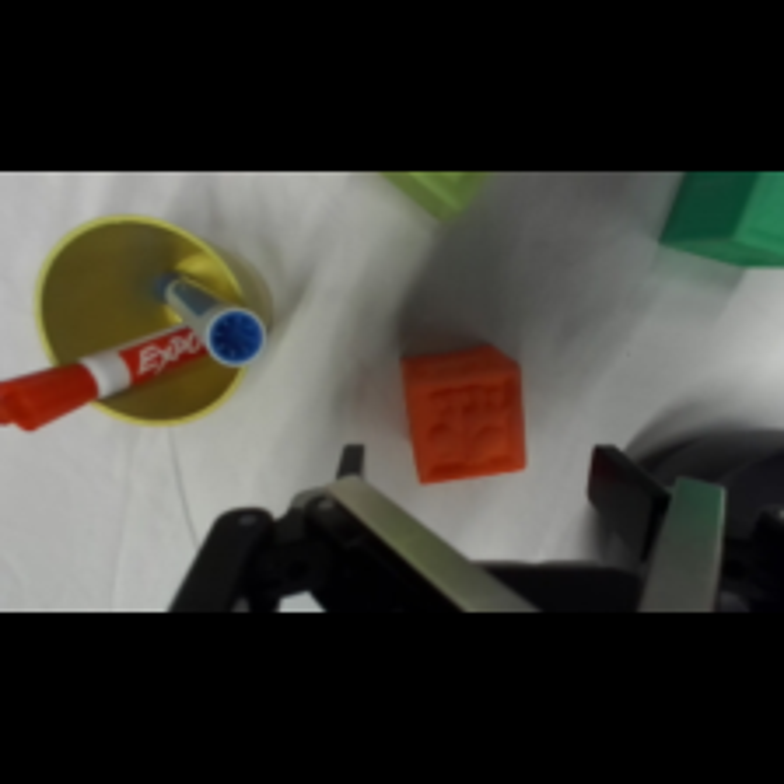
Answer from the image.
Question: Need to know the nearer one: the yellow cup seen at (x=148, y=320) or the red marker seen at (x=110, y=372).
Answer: the red marker

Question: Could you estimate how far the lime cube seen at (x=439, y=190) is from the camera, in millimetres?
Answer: 178 mm

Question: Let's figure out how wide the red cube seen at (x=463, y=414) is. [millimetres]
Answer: 55 mm

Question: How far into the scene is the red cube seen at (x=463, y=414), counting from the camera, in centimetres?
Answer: 21.0 cm

